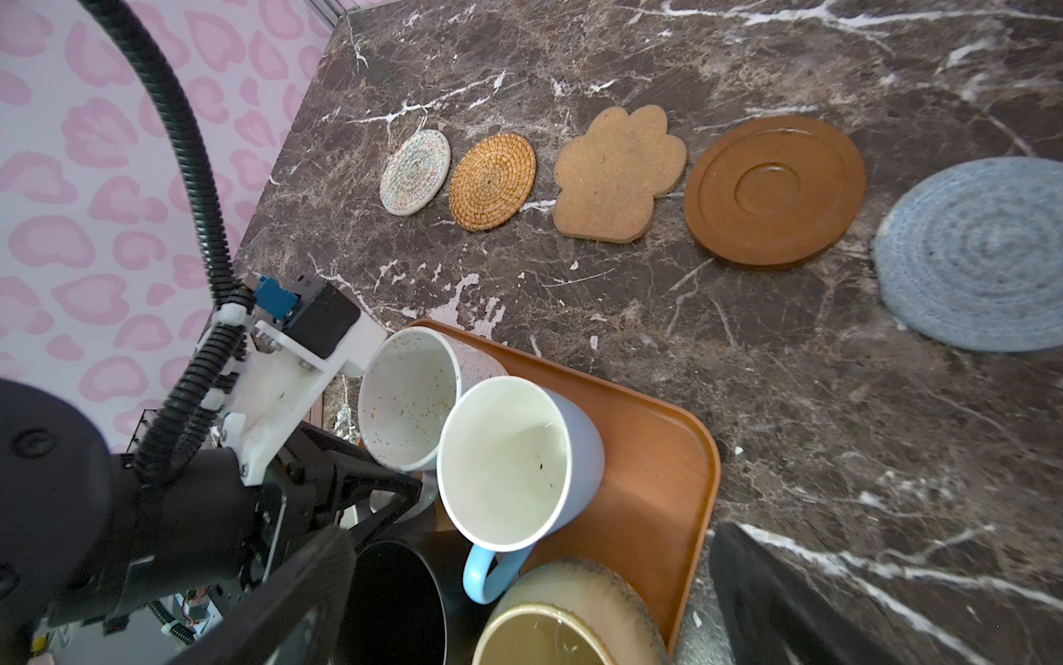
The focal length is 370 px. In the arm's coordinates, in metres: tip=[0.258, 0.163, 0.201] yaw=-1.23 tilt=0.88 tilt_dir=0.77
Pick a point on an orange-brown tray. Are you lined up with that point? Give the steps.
Orange-brown tray: pixel (640, 527)
Going straight down, the gripper lands at: (648, 492)
Gap right in the image ≈ -0.009 m
Gap up in the image ≈ -0.021 m
Image right, in the arm's axes = (cos(yaw), sin(yaw)) = (cos(-1.23), sin(-1.23)) = (0.334, -0.942)
Image up, in the arm's axes = (-sin(yaw), cos(yaw)) = (0.942, 0.334)
Move = gap right × image right + gap up × image up = -0.009 × (0.334, -0.942) + (-0.021) × (0.942, 0.334) = (-0.023, 0.001) m
Target = tip + move = (0.258, 0.163) + (-0.023, 0.001) = (0.235, 0.164) m
Distance to move = √((-0.023)² + 0.001²) = 0.023 m
Lined up (within 0.02 m)? 0.023 ≥ 0.02, so no
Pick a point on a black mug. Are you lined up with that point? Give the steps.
Black mug: pixel (411, 617)
Going straight down, the gripper lands at: (648, 492)
Gap right in the image ≈ -0.154 m
Gap up in the image ≈ -0.075 m
Image right, in the arm's axes = (cos(yaw), sin(yaw)) = (cos(-1.23), sin(-1.23)) = (0.334, -0.942)
Image up, in the arm's axes = (-sin(yaw), cos(yaw)) = (0.942, 0.334)
Move = gap right × image right + gap up × image up = -0.154 × (0.334, -0.942) + (-0.075) × (0.942, 0.334) = (-0.122, 0.120) m
Target = tip + move = (0.258, 0.163) + (-0.122, 0.120) = (0.136, 0.283) m
Distance to move = √((-0.122)² + 0.120²) = 0.171 m
Lined up (within 0.02 m)? 0.171 ≥ 0.02, so no
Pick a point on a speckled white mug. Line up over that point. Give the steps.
Speckled white mug: pixel (422, 370)
Going straight down, the gripper lands at: (648, 492)
Gap right in the image ≈ -0.147 m
Gap up in the image ≈ 0.081 m
Image right, in the arm's axes = (cos(yaw), sin(yaw)) = (cos(-1.23), sin(-1.23)) = (0.334, -0.942)
Image up, in the arm's axes = (-sin(yaw), cos(yaw)) = (0.942, 0.334)
Move = gap right × image right + gap up × image up = -0.147 × (0.334, -0.942) + 0.081 × (0.942, 0.334) = (0.027, 0.166) m
Target = tip + move = (0.258, 0.163) + (0.027, 0.166) = (0.285, 0.329) m
Distance to move = √(0.027² + 0.166²) = 0.168 m
Already lined up (within 0.02 m)? 0.168 ≥ 0.02, so no
